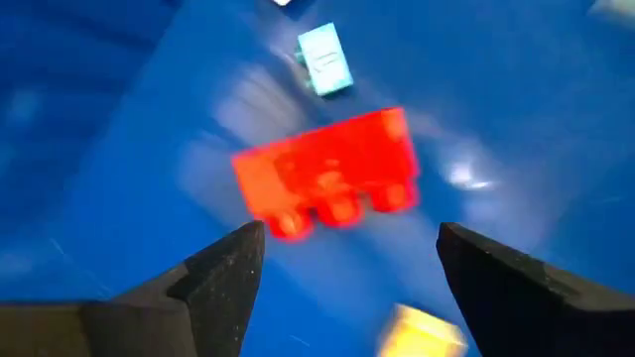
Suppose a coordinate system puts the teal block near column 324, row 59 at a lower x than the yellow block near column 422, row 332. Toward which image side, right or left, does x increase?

right

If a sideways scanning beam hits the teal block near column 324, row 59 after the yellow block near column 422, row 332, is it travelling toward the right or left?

left

